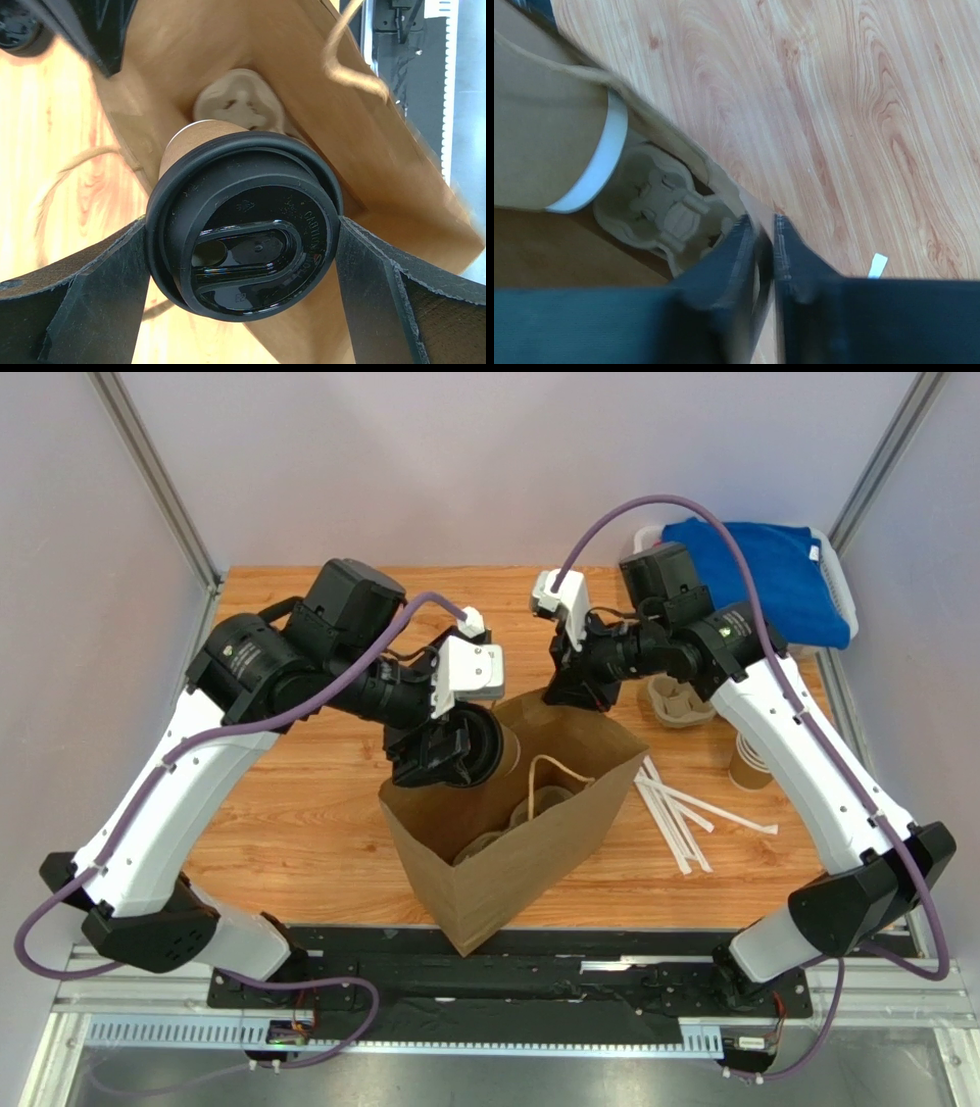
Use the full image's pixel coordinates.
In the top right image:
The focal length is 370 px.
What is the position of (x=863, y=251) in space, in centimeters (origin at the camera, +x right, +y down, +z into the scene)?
(14.7, 8.1, 41.5)

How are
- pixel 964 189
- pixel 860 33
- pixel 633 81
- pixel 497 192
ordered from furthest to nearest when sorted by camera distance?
1. pixel 633 81
2. pixel 860 33
3. pixel 964 189
4. pixel 497 192

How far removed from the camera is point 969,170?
1.328 feet

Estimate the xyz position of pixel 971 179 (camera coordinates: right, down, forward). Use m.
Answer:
(0.274, -0.002, 0.404)

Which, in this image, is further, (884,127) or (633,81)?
(633,81)

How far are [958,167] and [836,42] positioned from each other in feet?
0.69

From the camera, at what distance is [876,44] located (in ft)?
1.41

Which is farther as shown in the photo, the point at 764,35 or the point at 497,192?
the point at 764,35

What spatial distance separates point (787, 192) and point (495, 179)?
0.33 meters

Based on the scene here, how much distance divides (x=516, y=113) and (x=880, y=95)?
15.60 inches

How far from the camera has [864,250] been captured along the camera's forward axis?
0.41 metres

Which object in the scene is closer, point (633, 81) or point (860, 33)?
point (860, 33)

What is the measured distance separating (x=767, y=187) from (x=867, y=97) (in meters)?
0.16

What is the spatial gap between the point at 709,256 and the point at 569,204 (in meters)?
0.09

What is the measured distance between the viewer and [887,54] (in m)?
0.43

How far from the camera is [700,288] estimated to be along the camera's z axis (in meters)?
0.08

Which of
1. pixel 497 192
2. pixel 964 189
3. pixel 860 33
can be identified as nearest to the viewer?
pixel 497 192

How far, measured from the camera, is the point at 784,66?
1.452 ft

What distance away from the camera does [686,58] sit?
46.0 centimetres

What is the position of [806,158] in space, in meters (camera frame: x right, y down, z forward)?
(0.084, -0.028, 0.431)

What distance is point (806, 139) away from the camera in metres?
0.43

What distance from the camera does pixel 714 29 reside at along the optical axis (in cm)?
45.7

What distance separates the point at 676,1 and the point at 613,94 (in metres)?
0.37
